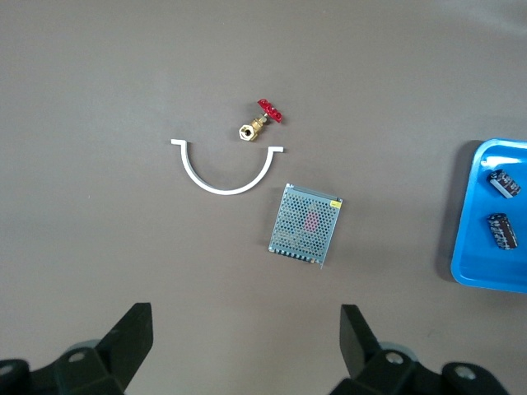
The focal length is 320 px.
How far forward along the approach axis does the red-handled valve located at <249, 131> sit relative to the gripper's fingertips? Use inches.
16.4 in.
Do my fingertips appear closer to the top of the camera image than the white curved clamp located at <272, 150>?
No.
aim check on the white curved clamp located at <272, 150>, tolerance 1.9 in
No.
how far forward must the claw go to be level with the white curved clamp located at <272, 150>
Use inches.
16.0 in.
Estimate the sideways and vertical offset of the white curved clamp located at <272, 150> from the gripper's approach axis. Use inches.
0.8 in right, 4.6 in up.
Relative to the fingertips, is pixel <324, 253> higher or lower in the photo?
Higher.
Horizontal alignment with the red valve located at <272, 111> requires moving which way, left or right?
Right.
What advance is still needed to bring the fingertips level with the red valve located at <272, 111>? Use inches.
15.1 in.
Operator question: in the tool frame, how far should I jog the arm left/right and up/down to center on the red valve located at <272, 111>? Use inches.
0.8 in right, 7.0 in up.
